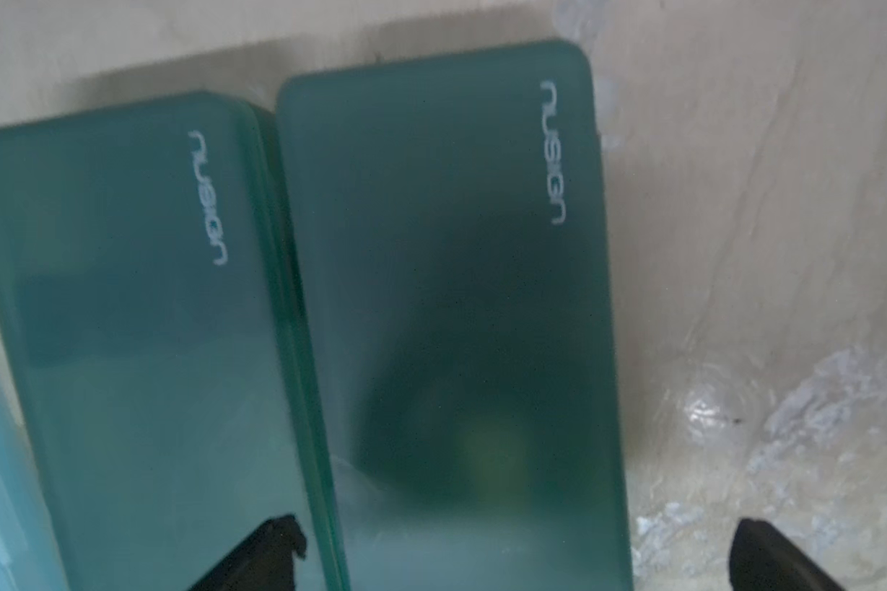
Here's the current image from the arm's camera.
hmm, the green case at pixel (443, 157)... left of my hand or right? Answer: left
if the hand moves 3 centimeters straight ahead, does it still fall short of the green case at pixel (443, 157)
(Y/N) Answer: Y
